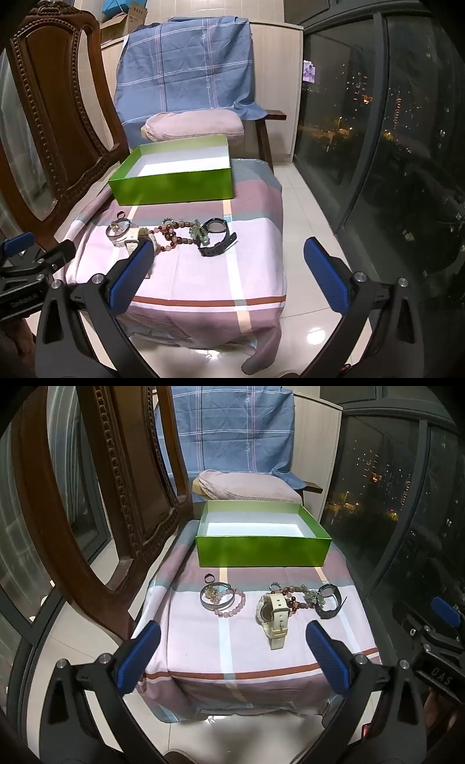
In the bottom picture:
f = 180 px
The z-distance from the camera to the surface at 295,539 is 322 millimeters.
Out of the cream watch seen at 275,618 and the green box seen at 263,553, closest to the camera is the cream watch.
From the lens, the cloth-covered table seen at 227,647 is about 232 millimeters away.
Measured from the camera, the surface at 276,469 is 994 millimeters away.
Looking at the surface at 201,628 and the surface at 261,580, the one further back is the surface at 261,580.
In the real scene, the cloth-covered table seen at 227,647 and the cream watch seen at 275,618 are separated by 79 millimeters, point to point.
Between the surface at 213,704 and the surface at 282,560, the distance is 320 millimeters.
The surface at 213,704 appears at a camera distance of 271 millimeters.
